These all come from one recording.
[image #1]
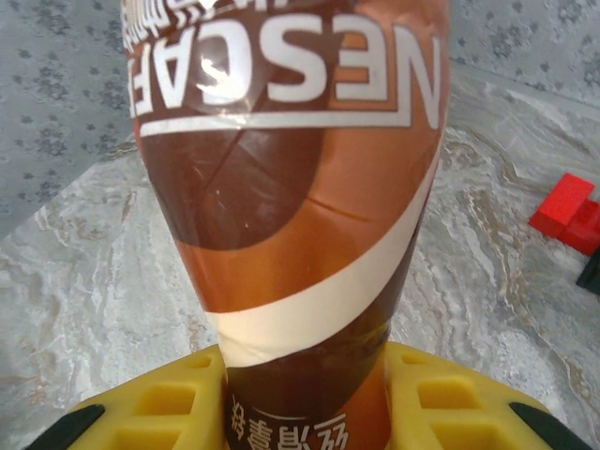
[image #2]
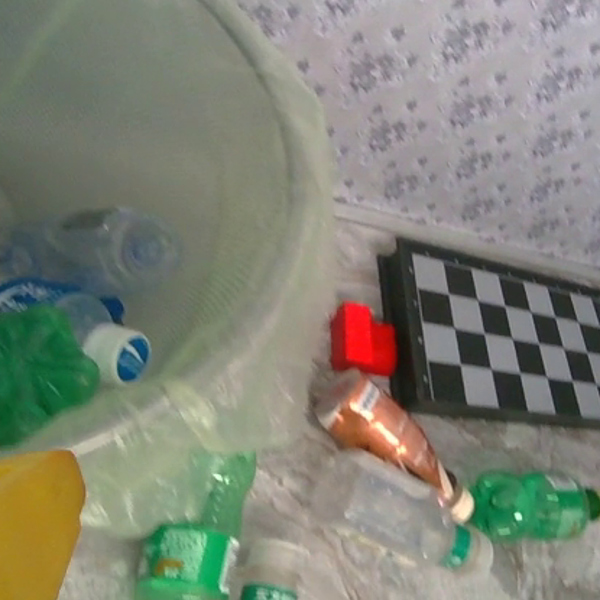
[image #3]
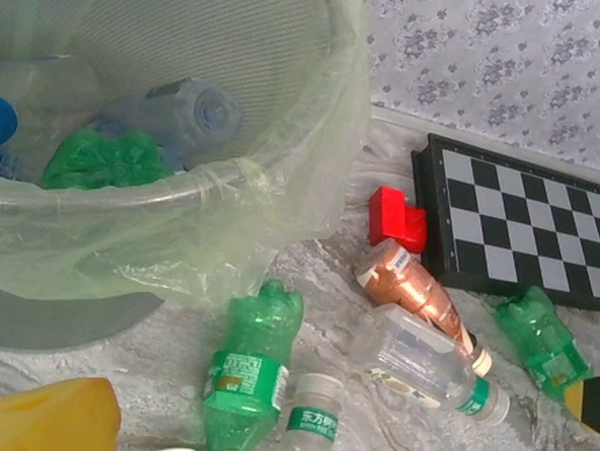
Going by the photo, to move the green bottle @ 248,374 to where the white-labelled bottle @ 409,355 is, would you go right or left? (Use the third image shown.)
Right
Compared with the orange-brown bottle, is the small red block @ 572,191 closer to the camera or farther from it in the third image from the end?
Farther
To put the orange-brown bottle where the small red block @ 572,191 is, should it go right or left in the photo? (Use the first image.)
Right
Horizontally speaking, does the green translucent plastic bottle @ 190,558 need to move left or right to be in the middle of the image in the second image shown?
Right
